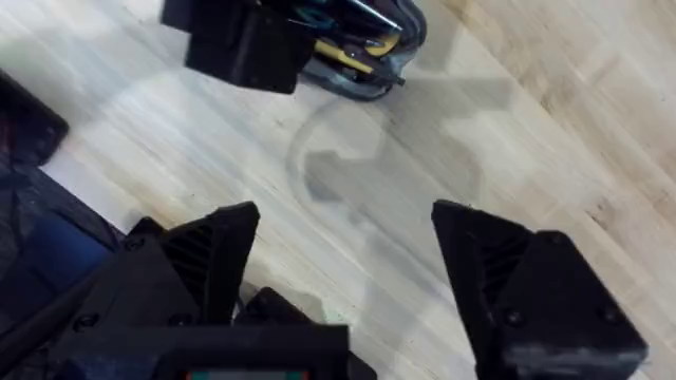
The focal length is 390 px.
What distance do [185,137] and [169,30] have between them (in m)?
0.118

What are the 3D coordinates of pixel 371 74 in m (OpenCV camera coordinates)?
(0.027, -0.106, 0.374)

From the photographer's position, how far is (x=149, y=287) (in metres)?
0.120

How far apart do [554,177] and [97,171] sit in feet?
1.767

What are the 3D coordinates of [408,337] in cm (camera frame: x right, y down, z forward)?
(8.6, 20.2, 50.9)

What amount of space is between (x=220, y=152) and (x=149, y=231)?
134 millimetres

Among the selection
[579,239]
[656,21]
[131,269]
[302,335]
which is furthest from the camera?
[579,239]

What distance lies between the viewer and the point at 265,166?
1.494ft

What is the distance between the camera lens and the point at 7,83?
43.3 centimetres

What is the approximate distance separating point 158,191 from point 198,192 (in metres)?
0.048

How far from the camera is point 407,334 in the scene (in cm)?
50.8

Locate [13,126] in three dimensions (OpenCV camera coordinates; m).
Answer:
(-0.377, -0.066, 0.440)

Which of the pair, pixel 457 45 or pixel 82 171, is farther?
pixel 82 171

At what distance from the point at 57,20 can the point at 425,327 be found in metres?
0.563

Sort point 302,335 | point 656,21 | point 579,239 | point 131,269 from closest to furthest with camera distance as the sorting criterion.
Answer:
point 302,335, point 131,269, point 656,21, point 579,239

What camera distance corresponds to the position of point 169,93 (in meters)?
0.437

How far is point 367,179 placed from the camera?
0.455 meters

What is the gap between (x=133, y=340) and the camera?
0.098 meters

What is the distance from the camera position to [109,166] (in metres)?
0.462

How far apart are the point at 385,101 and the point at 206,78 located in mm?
201

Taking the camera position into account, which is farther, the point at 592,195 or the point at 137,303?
the point at 592,195

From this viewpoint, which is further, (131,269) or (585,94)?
(585,94)

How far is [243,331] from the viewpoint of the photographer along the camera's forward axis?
9.7 cm
